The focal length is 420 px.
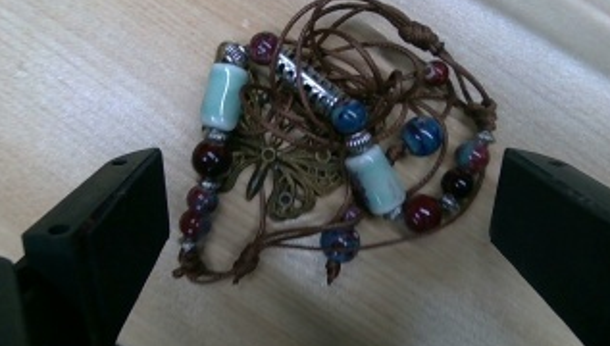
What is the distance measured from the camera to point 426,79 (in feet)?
0.337

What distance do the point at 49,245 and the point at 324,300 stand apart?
74 millimetres

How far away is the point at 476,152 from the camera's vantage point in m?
0.103

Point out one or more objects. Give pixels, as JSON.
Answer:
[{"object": "bracelet", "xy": [331, 129]}]

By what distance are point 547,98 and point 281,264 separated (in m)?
0.081

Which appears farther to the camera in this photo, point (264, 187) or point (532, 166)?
point (264, 187)

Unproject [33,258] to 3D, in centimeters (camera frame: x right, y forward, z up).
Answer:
(-4.0, 6.1, -1.3)

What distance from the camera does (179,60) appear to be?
0.357 feet

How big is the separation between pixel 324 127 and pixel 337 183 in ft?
0.052

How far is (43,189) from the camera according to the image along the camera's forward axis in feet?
0.379

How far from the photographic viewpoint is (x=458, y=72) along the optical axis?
0.103 metres

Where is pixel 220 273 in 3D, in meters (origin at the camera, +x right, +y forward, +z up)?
(-0.023, 0.113, -0.027)

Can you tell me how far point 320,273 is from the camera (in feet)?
0.375

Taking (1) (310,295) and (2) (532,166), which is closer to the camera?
(2) (532,166)

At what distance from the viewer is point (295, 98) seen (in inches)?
3.99

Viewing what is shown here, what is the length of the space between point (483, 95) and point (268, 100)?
2.10 inches

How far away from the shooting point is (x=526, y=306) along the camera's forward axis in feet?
0.371
